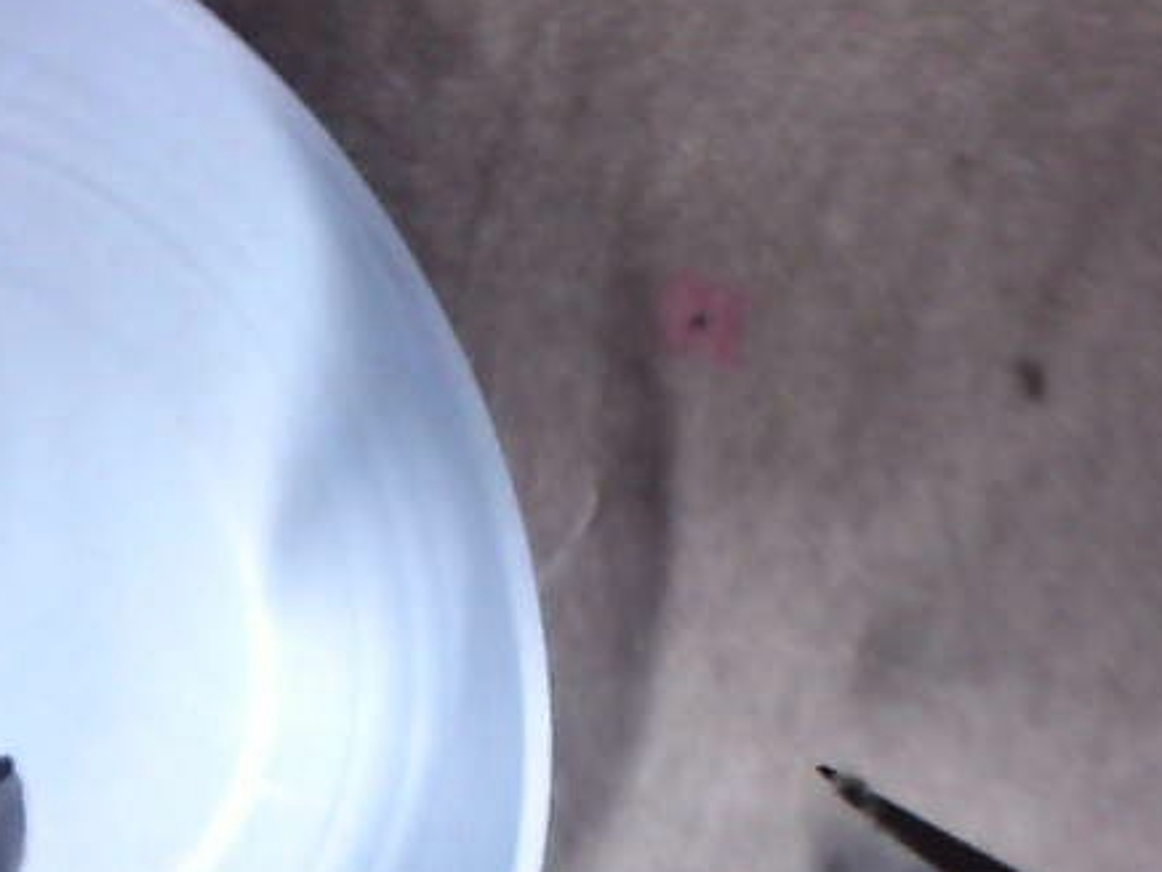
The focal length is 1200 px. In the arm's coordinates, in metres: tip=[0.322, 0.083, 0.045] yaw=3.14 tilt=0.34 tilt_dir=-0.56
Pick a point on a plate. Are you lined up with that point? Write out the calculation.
Plate: at (22, 404)
Spot straight below the gripper: (498, 707)
Gap right in the picture: about -0.072 m
Gap up in the picture: about 0.039 m
Picture right, in the arm's axes = (cos(yaw), sin(yaw)) = (cos(3.14), sin(3.14)) = (-1.000, 0.002)
Picture up, in the arm's axes = (-sin(yaw), cos(yaw)) = (-0.002, -1.000)
Move = gap right * picture right + gap up * picture up = -0.072 * (-1.000, 0.002) + 0.039 * (-0.002, -1.000) = (0.072, -0.039) m
New position = tip + move = (0.322, 0.083) + (0.072, -0.039) = (0.394, 0.044) m
Distance to move = sqrt(0.072^2 + (-0.039)^2) = 0.082 m
Lined up (within 0.02 m)? 0.082 >= 0.02, so no
